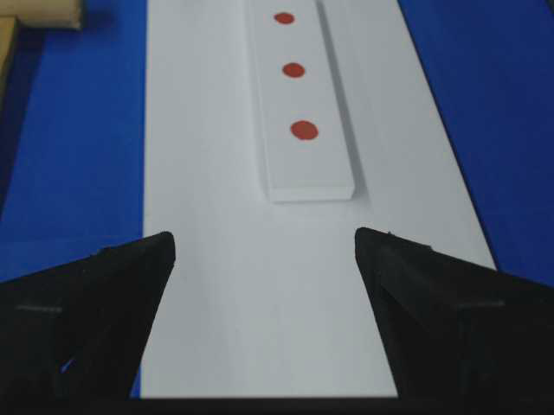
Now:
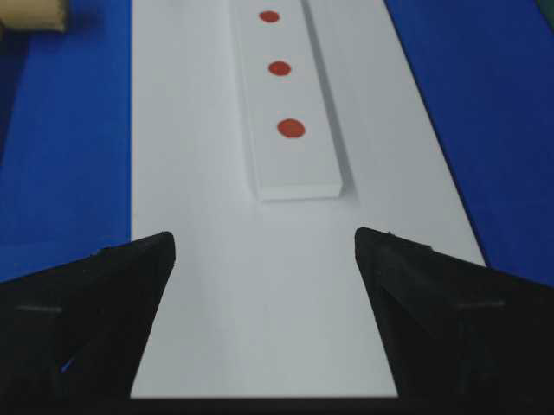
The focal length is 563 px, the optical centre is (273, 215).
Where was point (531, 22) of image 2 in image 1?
[546, 27]
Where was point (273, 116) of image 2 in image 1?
[286, 117]
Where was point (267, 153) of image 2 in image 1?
[280, 154]
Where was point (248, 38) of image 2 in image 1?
[262, 39]
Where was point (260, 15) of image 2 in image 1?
[275, 16]
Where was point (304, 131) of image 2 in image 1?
[317, 133]
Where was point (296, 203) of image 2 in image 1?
[308, 205]
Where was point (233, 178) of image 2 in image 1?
[245, 179]
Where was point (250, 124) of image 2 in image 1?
[263, 125]
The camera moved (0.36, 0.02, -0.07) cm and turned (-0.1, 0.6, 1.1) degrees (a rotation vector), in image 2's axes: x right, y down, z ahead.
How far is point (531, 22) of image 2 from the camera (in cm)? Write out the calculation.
In image 1: (546, 27)
Lens distortion: small
Without the rotation = (546, 27) rotated by (0.1, -0.6, -1.1) degrees = (535, 22)
Disparity in x = 535 - 531 = 4 px, too small to triangulate
Depth by eye: about 51.9 cm
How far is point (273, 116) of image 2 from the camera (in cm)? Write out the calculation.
In image 1: (286, 117)
Lens distortion: small
Without the rotation = (286, 117) rotated by (0.1, -0.6, -1.1) degrees = (278, 116)
Disparity in x = 278 - 273 = 5 px, too small to triangulate
Depth by eye: about 40.8 cm
